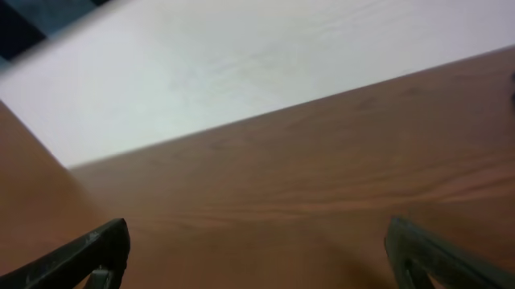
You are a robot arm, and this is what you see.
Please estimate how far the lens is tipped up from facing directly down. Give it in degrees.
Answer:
approx. 63°
